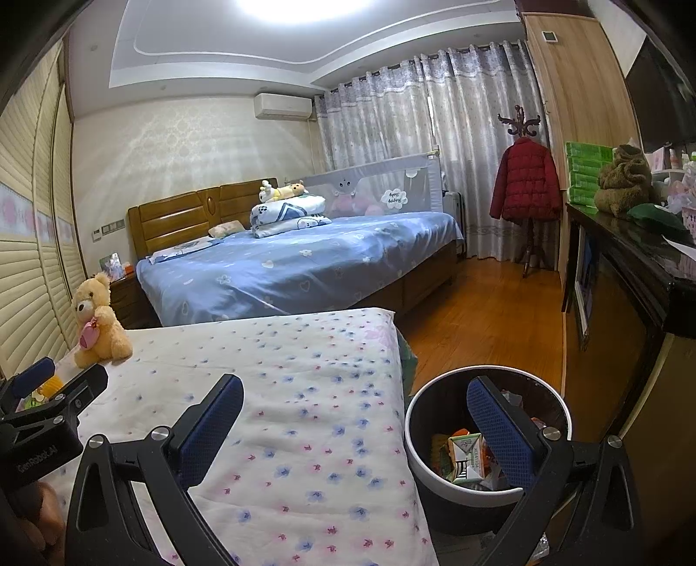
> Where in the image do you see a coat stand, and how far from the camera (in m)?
(522, 126), 1.50 m
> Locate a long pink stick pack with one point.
long pink stick pack not visible
